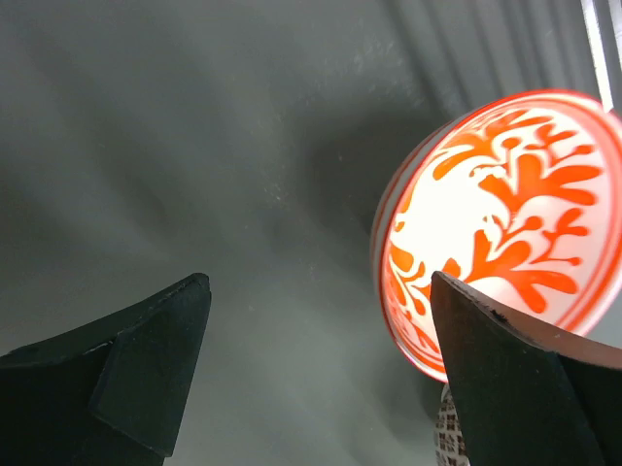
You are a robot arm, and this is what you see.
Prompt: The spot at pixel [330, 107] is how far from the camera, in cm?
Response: 16 centimeters.

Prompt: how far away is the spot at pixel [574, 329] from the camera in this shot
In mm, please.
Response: 164 millimeters.

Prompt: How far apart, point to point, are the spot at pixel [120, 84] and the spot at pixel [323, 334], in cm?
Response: 14 centimeters.

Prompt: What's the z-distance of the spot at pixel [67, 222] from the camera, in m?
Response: 0.15 meters.

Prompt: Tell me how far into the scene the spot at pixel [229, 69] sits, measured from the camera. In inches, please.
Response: 6 inches.

